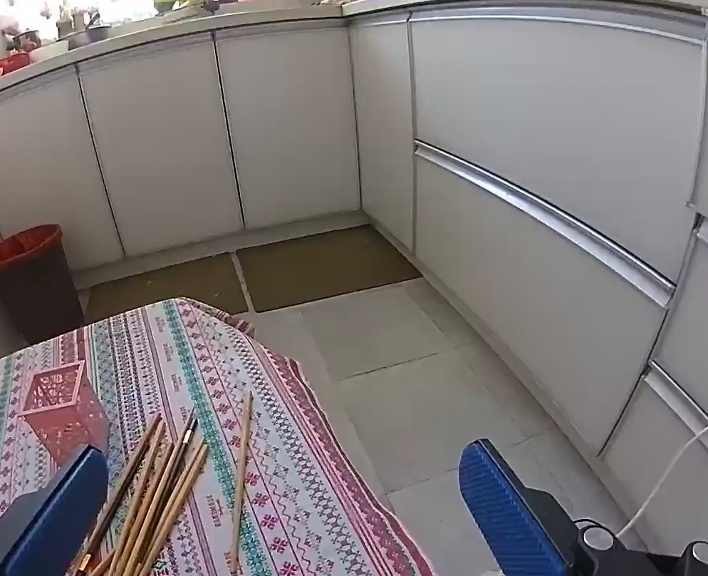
Query: Does pixel x=404, y=154 sit beyond the 0.6 meters mark from the camera? Yes or no?
Result: yes
Query: Does pixel x=422, y=375 sit beyond the 0.7 meters mark from the camera? Yes or no?
Result: yes
Query: Does pixel x=350, y=544 sit beyond the 0.2 meters mark from the camera? Yes or no?
Result: yes
Query: Does pixel x=565, y=537 sit beyond the 0.1 meters mark from the camera? Yes or no?
Result: no
Query: Does pixel x=504, y=122 sit beyond the 1.6 meters mark from the camera? Yes or no?
Result: no
Query: Does pixel x=409, y=385 sit beyond the 2 meters mark from the camera? Yes or no?
Result: no
